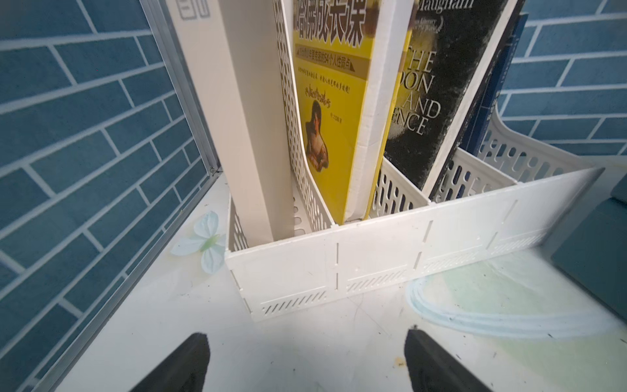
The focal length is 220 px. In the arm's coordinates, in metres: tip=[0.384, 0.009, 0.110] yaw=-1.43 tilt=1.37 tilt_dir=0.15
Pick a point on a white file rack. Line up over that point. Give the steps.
White file rack: at (339, 258)
Where the gripper would land: below the picture
Gap right in the picture ≈ 0.023 m
Gap up in the picture ≈ 0.074 m
Picture right, in the arm's axes = (cos(yaw), sin(yaw)) = (cos(-1.43), sin(-1.43)) = (0.140, -0.990)
Picture up, in the arm's axes = (-sin(yaw), cos(yaw)) = (0.990, 0.140)
Move = gap right × picture right + gap up × picture up = 0.023 × (0.140, -0.990) + 0.074 × (0.990, 0.140) = (0.076, -0.012) m
Goal = tip + move = (0.384, 0.009) + (0.076, -0.012) = (0.460, -0.003) m
Distance to move = √(0.076² + (-0.012)²) = 0.077 m
Lined up already (within 0.02 m)? 0.077 ≥ 0.02, so no
